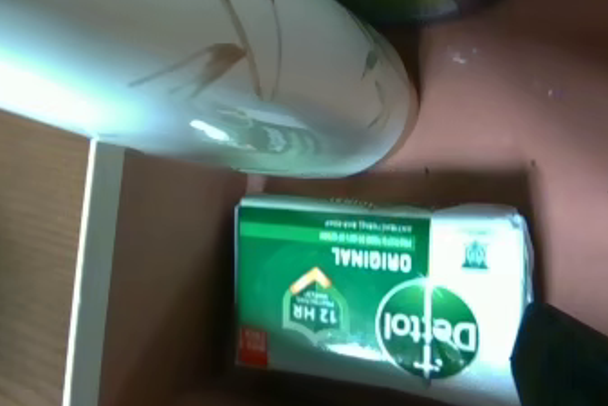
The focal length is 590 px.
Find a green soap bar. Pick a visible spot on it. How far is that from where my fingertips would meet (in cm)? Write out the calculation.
Where the fingertips would meet: at (224, 349), depth ≈ 9.5 cm
Green soap bar: at (385, 289), depth ≈ 16.7 cm
Ahead = object depth - fingertip depth = 16.7 - 9.5 = 7.2 cm
Right of the fingertips ≈ 4.6 cm
Down from the fingertips ≈ 1.0 cm
Total distance = √(ahead² + right² + down²) = √(7.2² + 4.6² + 1.0²) = 8.6 cm
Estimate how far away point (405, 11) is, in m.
0.17
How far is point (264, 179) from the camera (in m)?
0.22
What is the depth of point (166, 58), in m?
0.08
